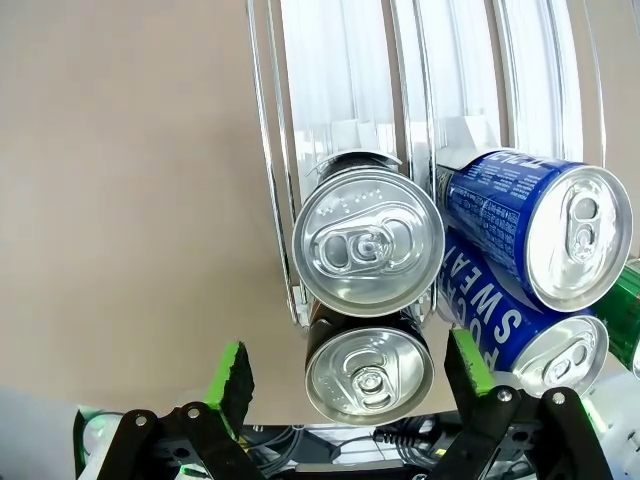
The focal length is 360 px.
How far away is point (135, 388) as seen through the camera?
303mm

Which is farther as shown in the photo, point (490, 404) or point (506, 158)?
point (506, 158)

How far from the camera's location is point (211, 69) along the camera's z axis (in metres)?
0.22

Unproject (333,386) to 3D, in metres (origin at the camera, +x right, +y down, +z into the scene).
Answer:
(0.006, 0.058, 0.140)

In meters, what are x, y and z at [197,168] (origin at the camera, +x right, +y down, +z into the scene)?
(-0.085, -0.053, 0.240)

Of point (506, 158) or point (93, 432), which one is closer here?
point (506, 158)

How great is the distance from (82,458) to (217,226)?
0.52 m

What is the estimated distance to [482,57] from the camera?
0.20m

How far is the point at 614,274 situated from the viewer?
102 mm

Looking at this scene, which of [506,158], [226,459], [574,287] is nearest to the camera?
[226,459]

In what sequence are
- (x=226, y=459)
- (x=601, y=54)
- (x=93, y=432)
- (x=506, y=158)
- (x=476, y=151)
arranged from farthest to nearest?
(x=93, y=432), (x=601, y=54), (x=476, y=151), (x=506, y=158), (x=226, y=459)

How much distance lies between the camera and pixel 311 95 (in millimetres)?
215

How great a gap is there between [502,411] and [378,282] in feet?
0.20

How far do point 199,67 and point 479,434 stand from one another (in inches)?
9.94

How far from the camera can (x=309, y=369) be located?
137mm

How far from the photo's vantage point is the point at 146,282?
0.27m

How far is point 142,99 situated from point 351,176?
0.19 meters

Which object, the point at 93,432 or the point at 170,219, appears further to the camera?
the point at 93,432

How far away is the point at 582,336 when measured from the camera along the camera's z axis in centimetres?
11.1

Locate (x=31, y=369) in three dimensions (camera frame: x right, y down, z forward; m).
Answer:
(-0.338, 0.147, 0.309)

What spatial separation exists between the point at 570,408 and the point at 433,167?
173 mm

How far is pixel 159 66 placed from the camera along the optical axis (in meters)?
0.22

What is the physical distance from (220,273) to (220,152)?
3.50 inches
